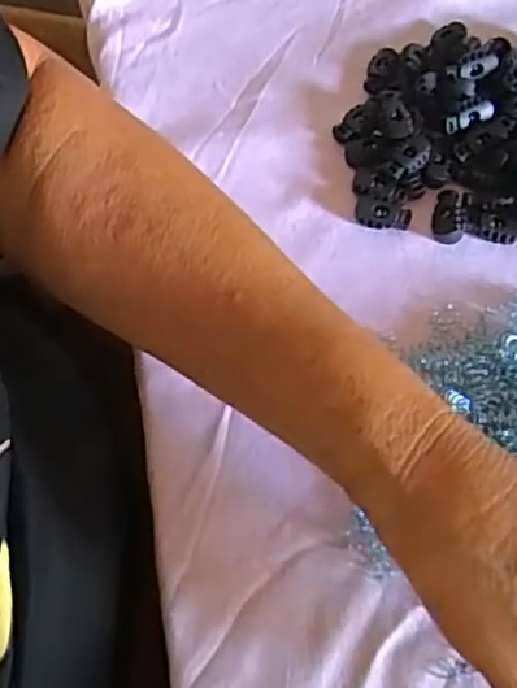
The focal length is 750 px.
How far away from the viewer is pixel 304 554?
12.48 inches

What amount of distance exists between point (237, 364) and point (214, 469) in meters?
0.08

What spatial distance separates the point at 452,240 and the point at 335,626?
0.19m

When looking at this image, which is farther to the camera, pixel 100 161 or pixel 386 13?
pixel 386 13

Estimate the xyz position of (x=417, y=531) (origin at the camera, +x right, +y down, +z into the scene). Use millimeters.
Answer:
(47, 55, 221)

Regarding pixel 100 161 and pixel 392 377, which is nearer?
pixel 392 377

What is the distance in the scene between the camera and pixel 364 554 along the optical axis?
0.32 meters

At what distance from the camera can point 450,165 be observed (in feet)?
1.26

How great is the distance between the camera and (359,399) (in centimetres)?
23.4

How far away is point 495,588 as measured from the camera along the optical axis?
210 mm

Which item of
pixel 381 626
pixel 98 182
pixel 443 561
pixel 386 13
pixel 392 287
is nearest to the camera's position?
pixel 443 561

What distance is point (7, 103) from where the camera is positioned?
27.1 cm

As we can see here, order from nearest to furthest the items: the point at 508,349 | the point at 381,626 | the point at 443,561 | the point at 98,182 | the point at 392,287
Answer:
the point at 443,561
the point at 98,182
the point at 381,626
the point at 508,349
the point at 392,287

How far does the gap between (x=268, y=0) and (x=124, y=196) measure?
23.3cm

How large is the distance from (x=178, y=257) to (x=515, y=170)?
0.670ft

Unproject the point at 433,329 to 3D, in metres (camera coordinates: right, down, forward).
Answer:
(0.084, -0.007, 0.358)

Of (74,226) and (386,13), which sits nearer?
(74,226)

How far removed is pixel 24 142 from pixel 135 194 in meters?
0.05

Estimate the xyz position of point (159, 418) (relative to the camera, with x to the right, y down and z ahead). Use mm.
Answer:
(-45, 34, 345)

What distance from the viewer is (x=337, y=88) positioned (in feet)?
1.36

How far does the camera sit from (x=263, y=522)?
0.32 meters

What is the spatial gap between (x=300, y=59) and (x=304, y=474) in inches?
9.39

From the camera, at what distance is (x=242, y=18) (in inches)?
17.17
